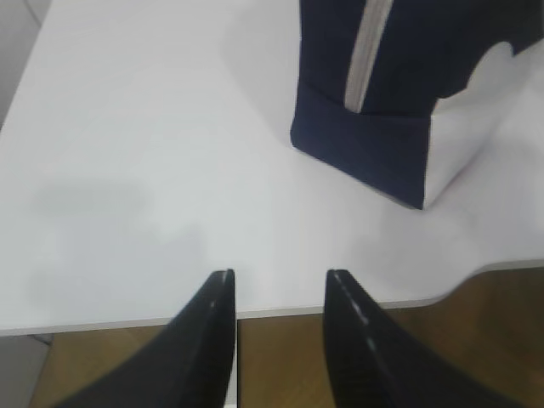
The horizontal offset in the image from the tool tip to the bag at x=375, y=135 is 7 cm to the right.
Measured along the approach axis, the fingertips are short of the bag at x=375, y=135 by 18 cm.
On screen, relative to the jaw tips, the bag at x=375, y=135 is higher.
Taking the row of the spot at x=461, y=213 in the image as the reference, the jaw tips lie below it.
